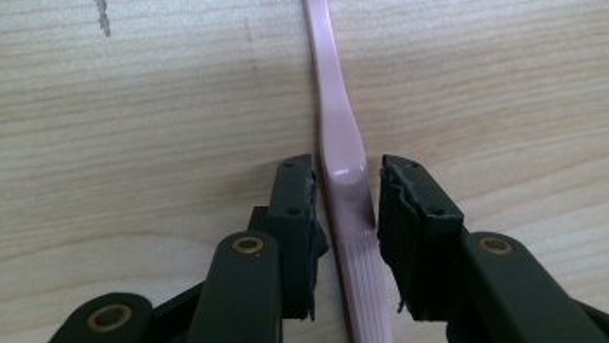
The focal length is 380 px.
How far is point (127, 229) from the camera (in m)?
0.11
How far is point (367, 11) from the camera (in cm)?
10.0
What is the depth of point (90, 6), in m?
0.09
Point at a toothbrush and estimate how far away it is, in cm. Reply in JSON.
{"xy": [341, 142], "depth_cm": 10.3}
